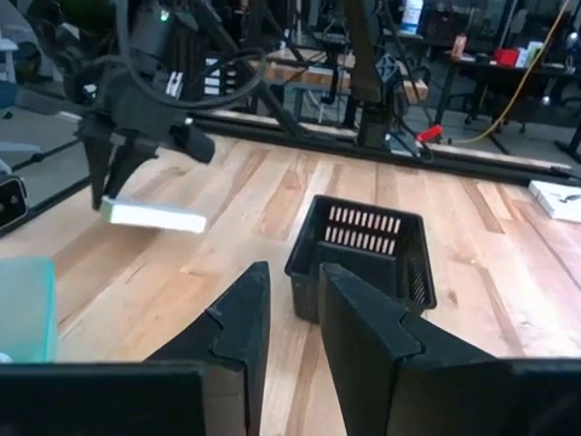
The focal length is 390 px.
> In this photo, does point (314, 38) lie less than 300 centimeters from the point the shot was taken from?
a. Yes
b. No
a
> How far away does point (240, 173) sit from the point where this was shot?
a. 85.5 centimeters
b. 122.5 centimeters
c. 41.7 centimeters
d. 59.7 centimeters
d
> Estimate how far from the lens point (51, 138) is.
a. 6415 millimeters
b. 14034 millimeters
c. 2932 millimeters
c
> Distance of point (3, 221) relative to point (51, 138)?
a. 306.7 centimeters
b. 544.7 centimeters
a
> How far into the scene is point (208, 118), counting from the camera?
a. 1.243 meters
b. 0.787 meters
b
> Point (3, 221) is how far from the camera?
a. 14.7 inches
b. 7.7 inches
a
